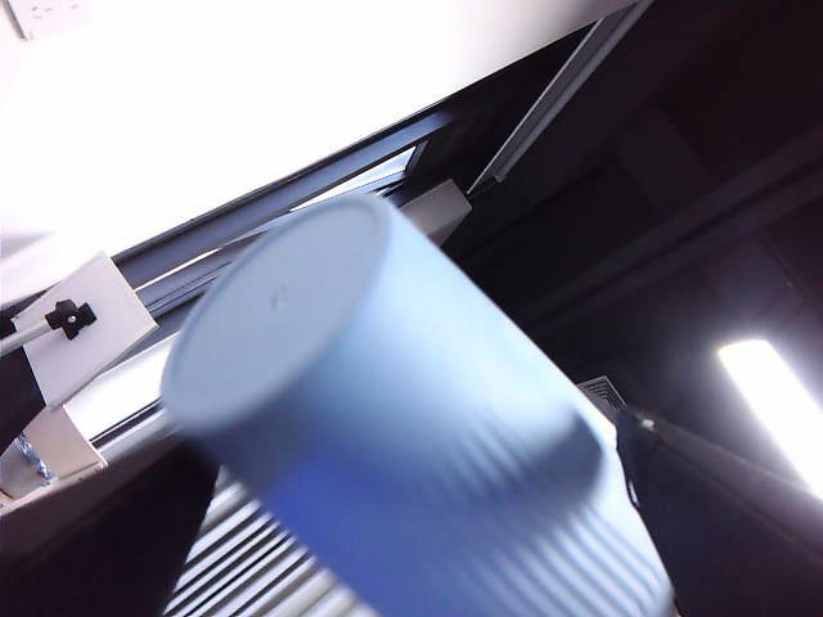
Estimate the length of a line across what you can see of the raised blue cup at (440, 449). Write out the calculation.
Physical size: about 6.3 cm
Edges: (328, 567), (537, 348)
Size in the image = sqrt((537 - 328)^2 + (567 - 348)^2) = 303 px
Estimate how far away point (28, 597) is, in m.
0.068
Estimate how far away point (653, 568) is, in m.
0.110
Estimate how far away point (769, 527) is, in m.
0.082
